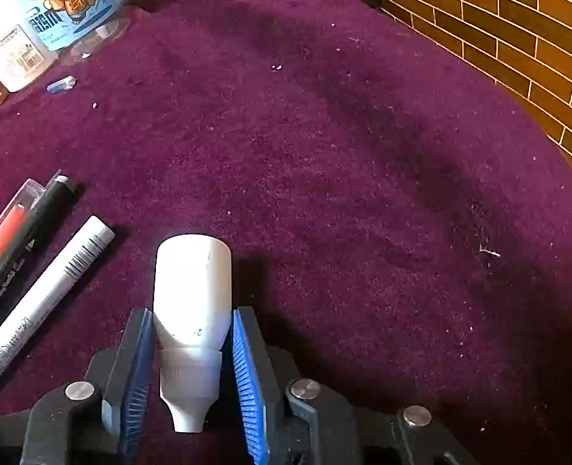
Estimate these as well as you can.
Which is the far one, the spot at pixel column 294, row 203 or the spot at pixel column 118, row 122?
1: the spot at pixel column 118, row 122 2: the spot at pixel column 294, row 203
1
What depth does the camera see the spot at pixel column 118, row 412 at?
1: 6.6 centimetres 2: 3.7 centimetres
1
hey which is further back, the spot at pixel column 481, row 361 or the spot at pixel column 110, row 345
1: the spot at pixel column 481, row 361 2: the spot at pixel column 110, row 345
2
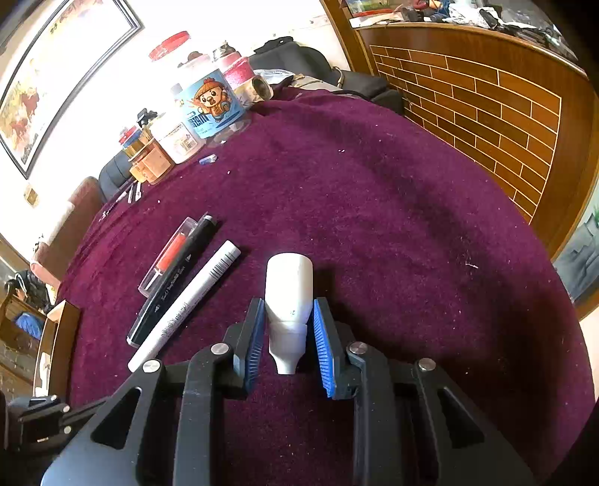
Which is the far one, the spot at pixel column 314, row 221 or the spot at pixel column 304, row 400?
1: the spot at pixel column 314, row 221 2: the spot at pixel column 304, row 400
1
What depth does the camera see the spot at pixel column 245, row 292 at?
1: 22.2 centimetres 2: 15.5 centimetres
2
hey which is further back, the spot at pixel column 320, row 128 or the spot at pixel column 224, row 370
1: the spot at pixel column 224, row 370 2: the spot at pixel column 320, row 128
2
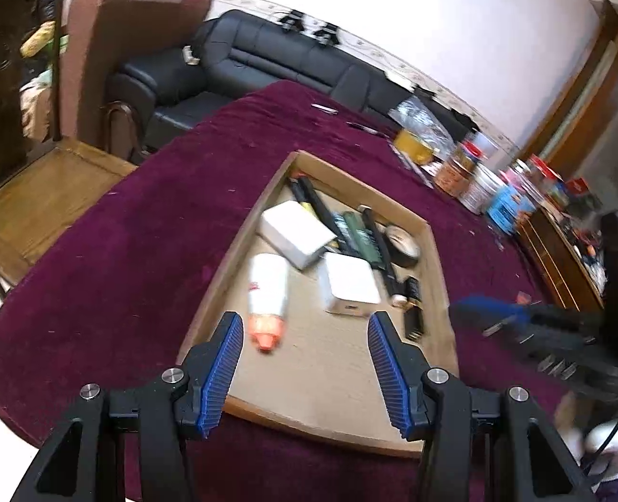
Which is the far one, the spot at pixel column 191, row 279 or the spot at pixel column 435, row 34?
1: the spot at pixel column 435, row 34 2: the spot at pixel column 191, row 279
1
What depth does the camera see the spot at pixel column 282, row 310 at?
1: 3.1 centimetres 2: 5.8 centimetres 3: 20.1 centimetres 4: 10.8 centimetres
3
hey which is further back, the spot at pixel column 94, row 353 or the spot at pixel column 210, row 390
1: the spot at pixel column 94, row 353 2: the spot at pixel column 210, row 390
1
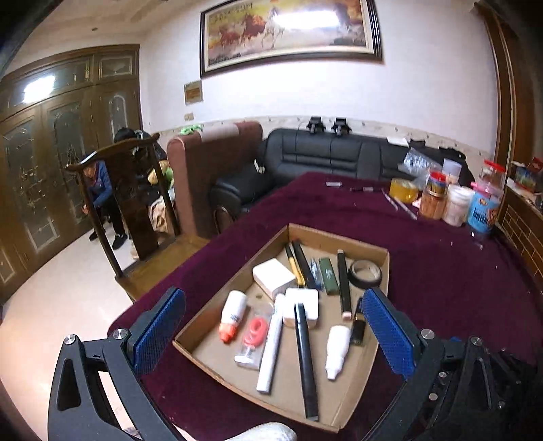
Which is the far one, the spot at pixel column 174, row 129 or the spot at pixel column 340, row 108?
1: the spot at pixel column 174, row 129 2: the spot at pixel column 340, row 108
1
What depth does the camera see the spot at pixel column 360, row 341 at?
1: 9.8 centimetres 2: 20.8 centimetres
2
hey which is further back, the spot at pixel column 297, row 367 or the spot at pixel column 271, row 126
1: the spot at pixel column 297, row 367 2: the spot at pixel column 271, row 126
2
